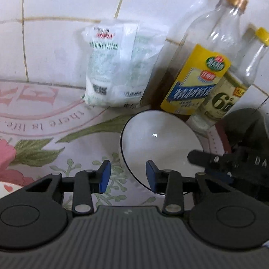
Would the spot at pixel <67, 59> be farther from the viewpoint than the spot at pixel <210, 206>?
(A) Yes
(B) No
(A)
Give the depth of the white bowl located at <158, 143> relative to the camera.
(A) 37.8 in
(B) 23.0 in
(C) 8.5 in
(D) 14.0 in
(C)
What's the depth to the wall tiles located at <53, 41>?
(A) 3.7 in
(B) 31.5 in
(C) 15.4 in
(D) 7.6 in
(D)
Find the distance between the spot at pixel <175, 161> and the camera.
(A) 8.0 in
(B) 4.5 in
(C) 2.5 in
(A)
